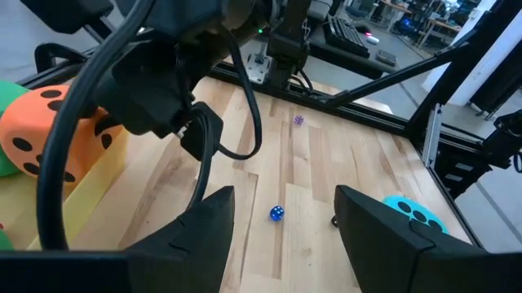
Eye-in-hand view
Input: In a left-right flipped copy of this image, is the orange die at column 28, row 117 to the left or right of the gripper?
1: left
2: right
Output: 2: right
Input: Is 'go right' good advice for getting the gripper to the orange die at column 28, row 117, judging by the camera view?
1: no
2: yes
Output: 1: no
